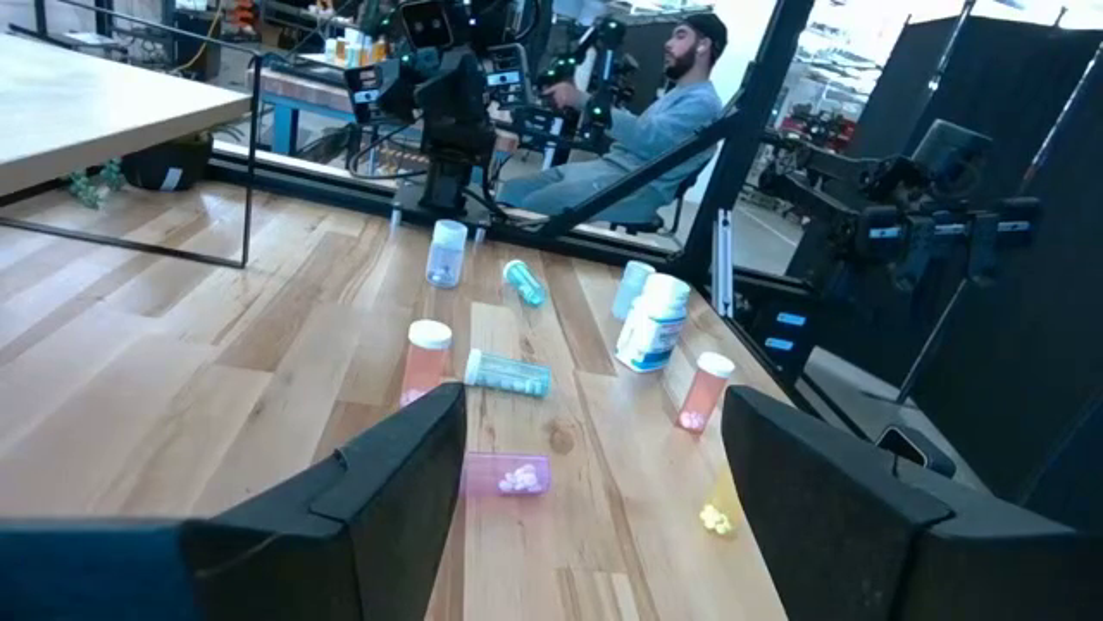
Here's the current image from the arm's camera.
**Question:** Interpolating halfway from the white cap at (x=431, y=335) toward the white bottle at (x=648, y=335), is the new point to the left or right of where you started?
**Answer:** right

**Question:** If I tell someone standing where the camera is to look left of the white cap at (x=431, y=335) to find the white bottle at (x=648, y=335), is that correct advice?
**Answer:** no

